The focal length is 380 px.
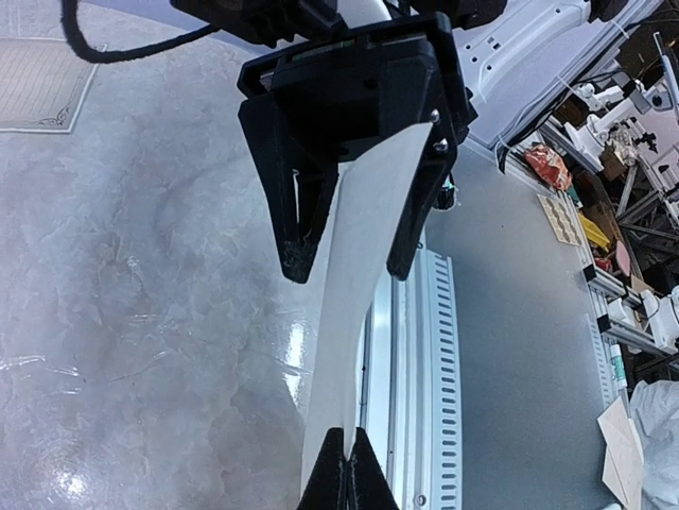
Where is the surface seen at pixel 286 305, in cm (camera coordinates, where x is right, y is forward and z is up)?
(-4.7, 32.3, -4.3)

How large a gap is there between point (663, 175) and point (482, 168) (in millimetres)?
3774

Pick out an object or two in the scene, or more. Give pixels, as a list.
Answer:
- letter [361,319]

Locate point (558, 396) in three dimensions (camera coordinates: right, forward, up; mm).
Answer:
(298, 428, -192)

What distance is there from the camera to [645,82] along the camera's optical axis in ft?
1.64

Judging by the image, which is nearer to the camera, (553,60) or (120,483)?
(120,483)

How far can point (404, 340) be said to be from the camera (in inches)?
14.17

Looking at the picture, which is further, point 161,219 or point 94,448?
point 161,219

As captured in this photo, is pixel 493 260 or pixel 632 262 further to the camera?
pixel 632 262

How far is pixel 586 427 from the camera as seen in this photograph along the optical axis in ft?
1.40

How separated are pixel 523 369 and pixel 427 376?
0.539 ft

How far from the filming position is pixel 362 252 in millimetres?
99

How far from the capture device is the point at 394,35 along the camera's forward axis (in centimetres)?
13.3

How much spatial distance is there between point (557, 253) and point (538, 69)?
1.102 feet

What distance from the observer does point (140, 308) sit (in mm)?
261

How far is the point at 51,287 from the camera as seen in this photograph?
22.9cm

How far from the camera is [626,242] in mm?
2702

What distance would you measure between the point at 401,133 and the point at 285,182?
60 millimetres
